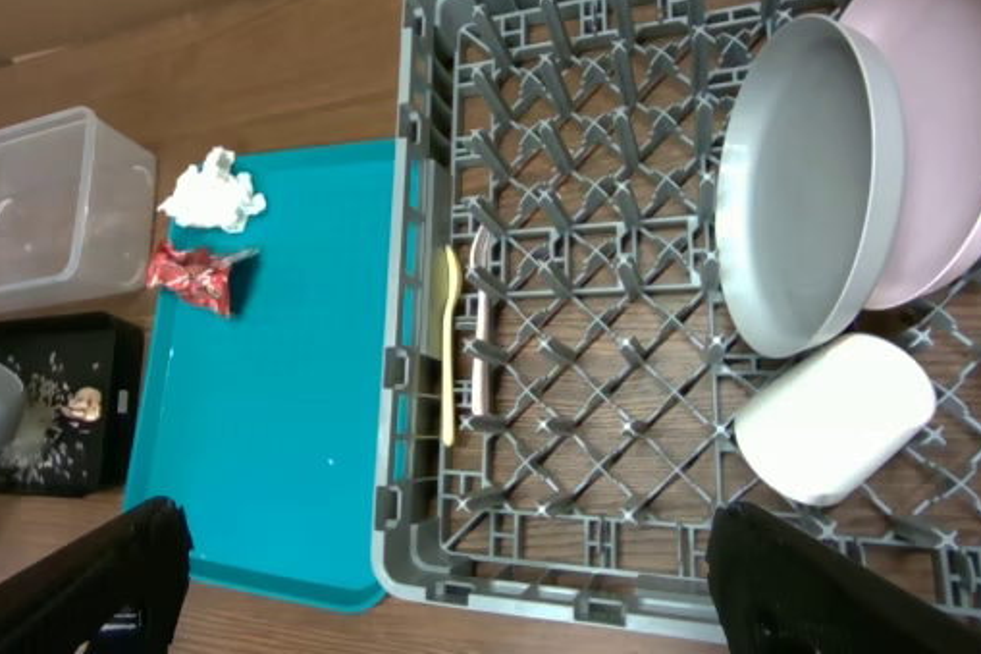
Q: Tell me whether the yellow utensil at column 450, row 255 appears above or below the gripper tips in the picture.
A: The yellow utensil at column 450, row 255 appears above the gripper tips in the picture.
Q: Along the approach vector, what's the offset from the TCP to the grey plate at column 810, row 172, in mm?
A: 283 mm ahead.
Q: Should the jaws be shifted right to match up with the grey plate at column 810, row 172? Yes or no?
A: yes
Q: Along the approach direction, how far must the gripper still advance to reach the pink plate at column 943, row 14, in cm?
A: Still 27.2 cm.
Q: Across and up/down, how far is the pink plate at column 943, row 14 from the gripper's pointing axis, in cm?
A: It's 24.6 cm to the right and 7.4 cm up.
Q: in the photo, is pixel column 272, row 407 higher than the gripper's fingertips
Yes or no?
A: Yes.
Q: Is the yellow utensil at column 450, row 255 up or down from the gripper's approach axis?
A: The gripper should go down.
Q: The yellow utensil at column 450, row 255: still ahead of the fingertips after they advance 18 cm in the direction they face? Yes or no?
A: yes
